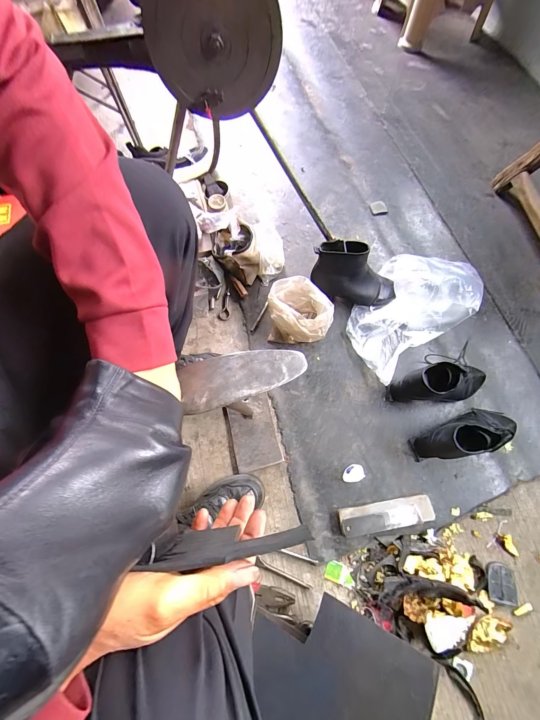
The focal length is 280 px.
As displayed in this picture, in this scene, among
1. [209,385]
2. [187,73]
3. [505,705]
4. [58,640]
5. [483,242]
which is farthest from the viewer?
[483,242]

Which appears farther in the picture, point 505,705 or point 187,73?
point 505,705

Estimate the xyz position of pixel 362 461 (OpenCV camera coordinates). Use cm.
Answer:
(19.6, 21.5, 59.7)

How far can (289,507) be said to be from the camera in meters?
0.58

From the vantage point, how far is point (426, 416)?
61.7 cm

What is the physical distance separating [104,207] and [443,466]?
2.284ft

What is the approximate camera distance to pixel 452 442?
1.689ft

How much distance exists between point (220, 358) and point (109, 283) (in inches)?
5.19

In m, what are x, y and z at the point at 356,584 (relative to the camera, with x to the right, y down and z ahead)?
(0.164, 0.425, 0.535)

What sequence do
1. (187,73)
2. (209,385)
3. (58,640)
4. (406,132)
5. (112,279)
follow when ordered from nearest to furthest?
(58,640) < (112,279) < (209,385) < (187,73) < (406,132)

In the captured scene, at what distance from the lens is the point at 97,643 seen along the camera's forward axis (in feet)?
0.55

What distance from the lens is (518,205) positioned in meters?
0.74

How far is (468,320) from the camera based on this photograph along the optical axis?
659 mm

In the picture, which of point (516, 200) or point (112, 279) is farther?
point (516, 200)

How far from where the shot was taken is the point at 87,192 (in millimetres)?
200

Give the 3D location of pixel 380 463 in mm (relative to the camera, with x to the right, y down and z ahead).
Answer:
(233, 218, 594)

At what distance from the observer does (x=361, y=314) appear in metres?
0.67

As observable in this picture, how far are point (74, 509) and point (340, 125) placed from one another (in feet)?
4.19

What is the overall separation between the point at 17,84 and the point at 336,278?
1.862 feet

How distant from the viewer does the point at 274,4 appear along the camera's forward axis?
315 mm

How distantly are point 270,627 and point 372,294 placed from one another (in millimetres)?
678

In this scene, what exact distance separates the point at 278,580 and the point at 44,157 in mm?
677

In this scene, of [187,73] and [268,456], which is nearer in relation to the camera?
[187,73]
